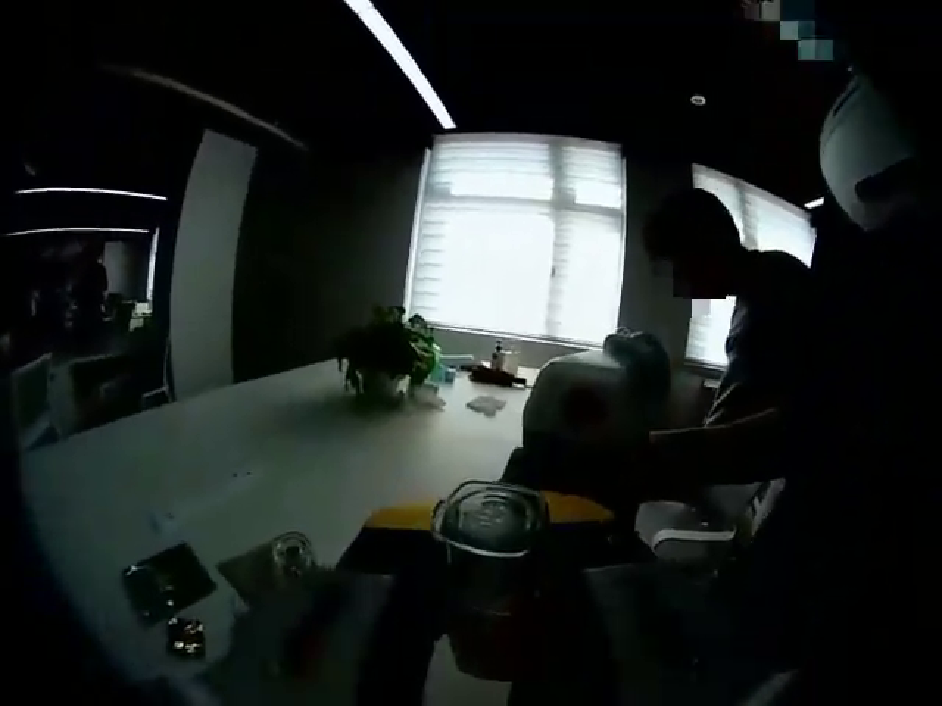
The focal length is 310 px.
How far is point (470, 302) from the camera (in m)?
2.527
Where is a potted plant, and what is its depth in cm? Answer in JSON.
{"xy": [390, 349], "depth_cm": 100.4}
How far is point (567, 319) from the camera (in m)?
2.386
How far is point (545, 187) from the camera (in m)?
2.261
